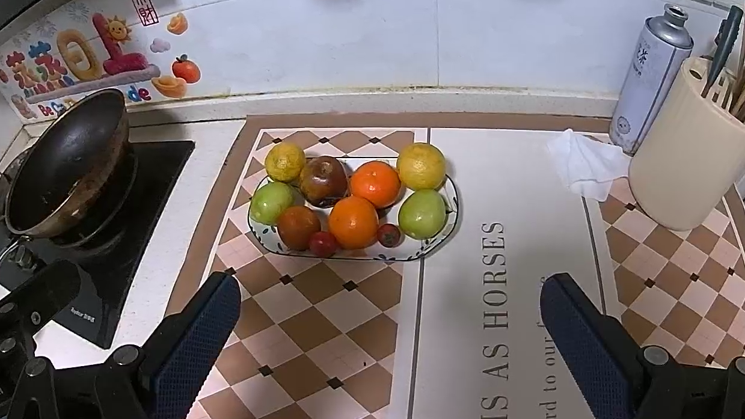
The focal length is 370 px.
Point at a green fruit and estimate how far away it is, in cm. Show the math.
Pixel: (423, 216)
Endpoints: (422, 190), (422, 239)
Span in the image = 239 - 190 = 49 px
Real span ≈ 5.7 cm
Depth = focal length · real span / span in the image = 370 · 5.7 / 49 = 43.0 cm
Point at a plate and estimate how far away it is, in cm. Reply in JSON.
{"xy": [413, 249], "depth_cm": 43.2}
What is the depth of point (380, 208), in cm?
47.9
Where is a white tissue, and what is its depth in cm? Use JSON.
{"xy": [587, 165], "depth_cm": 48.8}
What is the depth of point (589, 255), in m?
0.413
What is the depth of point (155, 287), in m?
0.435
